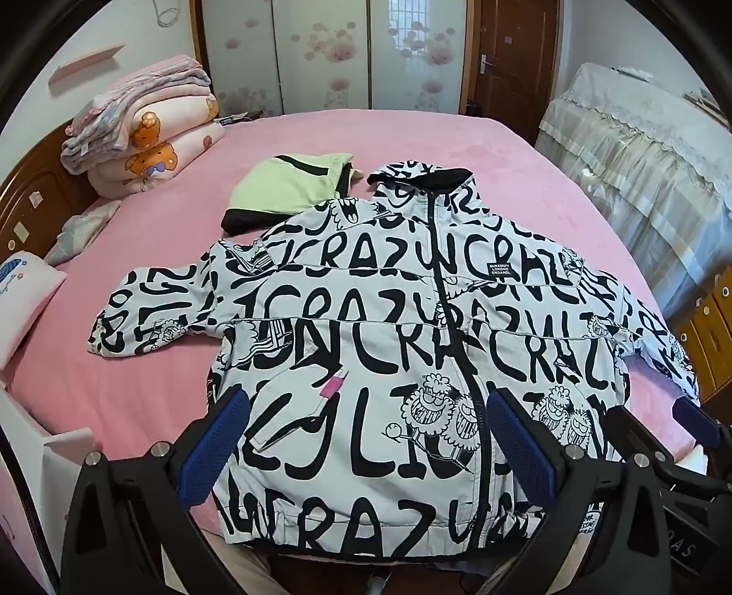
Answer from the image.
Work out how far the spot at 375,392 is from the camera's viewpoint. About 31.8 centimetres.
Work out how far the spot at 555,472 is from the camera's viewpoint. About 5.6 centimetres.
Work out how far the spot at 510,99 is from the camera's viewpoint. About 190.9 centimetres.
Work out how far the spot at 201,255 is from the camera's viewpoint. About 51.5 centimetres.
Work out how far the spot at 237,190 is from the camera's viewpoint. About 58.0 centimetres.
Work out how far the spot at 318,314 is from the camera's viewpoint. About 39.4 centimetres.
